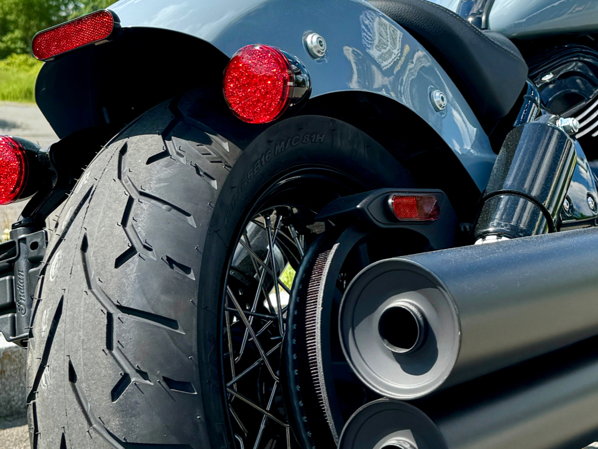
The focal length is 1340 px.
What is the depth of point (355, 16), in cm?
140.3
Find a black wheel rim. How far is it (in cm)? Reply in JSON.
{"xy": [275, 426], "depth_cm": 135.9}
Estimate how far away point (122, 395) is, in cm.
114.5
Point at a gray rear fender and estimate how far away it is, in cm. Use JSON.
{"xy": [279, 18], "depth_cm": 131.5}
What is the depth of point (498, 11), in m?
1.929
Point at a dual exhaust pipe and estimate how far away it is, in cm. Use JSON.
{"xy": [506, 363], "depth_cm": 117.3}
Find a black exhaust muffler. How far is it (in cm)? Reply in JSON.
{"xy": [498, 304], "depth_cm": 113.5}
